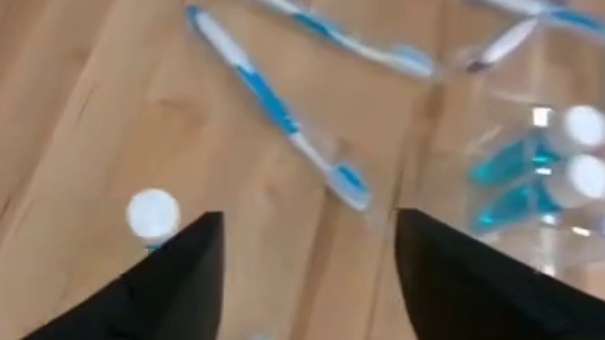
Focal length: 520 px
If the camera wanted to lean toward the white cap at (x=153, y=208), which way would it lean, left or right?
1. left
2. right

1

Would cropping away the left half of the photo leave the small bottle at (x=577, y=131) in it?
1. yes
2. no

1

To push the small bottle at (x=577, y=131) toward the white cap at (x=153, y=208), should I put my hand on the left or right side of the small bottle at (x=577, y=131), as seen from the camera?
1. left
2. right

2

